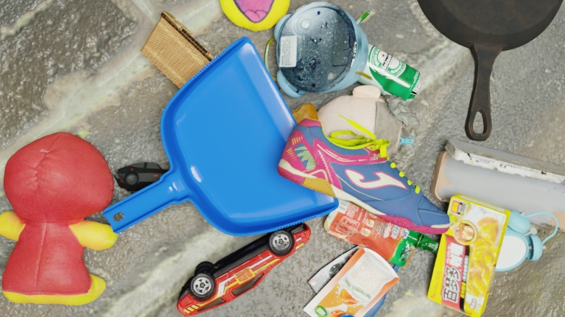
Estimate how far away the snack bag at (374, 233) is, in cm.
90.3
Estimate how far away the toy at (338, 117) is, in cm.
89.7
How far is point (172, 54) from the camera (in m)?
0.855
